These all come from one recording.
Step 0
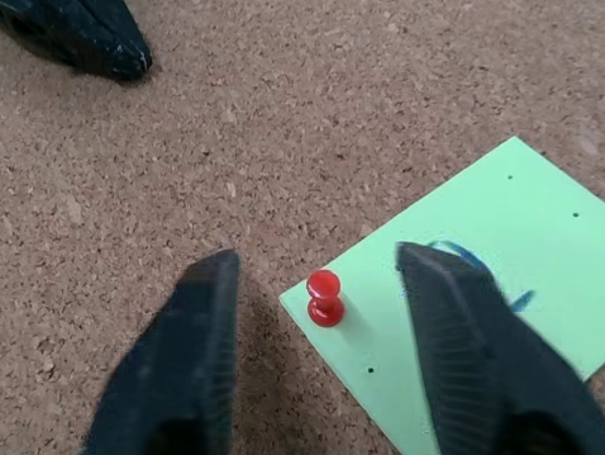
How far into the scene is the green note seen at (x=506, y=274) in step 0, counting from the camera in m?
Maybe 0.114 m.
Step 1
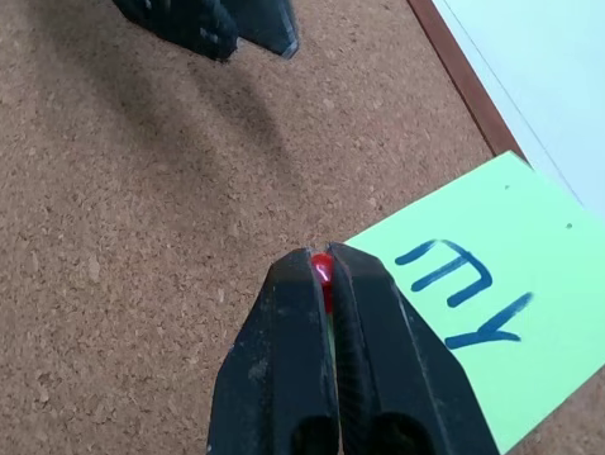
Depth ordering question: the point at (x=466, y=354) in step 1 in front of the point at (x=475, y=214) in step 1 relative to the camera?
yes
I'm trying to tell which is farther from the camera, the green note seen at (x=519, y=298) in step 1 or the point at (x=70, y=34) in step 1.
The point at (x=70, y=34) in step 1, I'd say.
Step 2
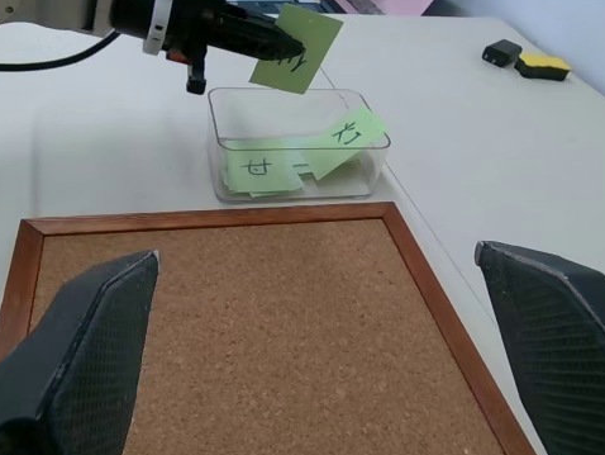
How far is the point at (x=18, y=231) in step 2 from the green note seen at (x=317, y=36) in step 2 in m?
Around 0.269 m, point to point.
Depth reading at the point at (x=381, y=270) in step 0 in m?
Its depth is about 0.115 m.
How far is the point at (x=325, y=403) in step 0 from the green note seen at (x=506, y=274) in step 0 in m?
I'd say 0.050 m.
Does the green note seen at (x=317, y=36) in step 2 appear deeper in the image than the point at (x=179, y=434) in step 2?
yes
